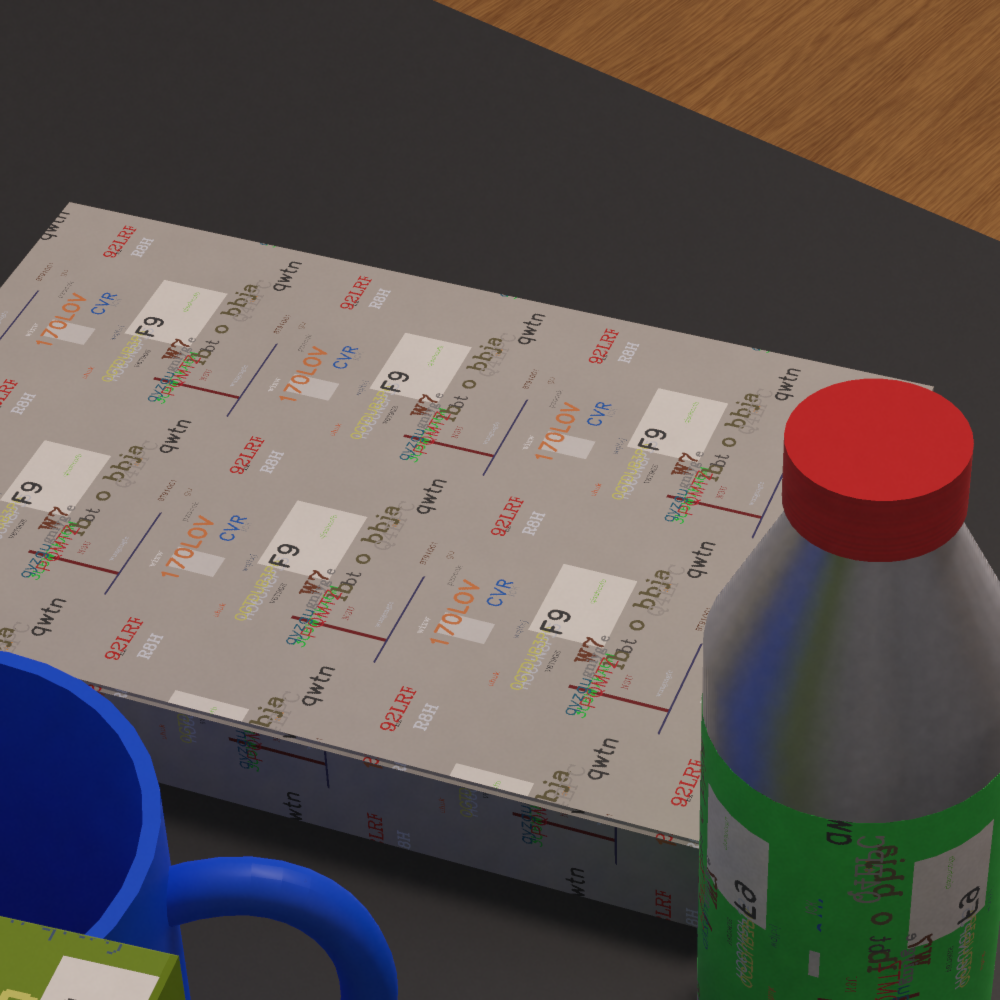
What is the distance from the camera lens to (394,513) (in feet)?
2.24

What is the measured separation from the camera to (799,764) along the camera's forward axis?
1.706ft

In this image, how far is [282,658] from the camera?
651 mm

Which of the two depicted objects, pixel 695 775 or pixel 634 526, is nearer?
pixel 695 775

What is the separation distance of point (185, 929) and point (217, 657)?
0.06 meters

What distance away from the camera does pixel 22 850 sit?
0.58m

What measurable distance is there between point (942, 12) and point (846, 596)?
212.9cm

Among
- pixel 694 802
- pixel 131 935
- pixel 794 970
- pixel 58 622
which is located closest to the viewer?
pixel 131 935

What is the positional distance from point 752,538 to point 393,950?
120 millimetres

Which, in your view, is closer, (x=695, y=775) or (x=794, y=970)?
(x=794, y=970)

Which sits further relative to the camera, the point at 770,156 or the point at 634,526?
the point at 770,156

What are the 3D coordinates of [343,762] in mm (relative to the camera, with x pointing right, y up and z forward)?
(-31, -52, 633)

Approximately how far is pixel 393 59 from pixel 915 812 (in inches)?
15.20

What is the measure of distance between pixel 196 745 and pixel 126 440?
0.09 m

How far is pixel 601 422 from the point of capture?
70.4cm

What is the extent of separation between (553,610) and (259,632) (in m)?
0.06

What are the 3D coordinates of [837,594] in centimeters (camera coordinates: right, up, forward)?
(5.4, -1.5, 50.9)

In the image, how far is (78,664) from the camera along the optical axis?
651mm

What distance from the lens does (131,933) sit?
512mm

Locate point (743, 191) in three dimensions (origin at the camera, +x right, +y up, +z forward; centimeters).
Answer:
(6.2, 7.8, 80.7)

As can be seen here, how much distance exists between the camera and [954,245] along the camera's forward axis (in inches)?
31.01

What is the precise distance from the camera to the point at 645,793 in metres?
0.62

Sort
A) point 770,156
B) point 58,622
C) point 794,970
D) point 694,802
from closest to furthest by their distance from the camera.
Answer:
point 794,970
point 694,802
point 58,622
point 770,156
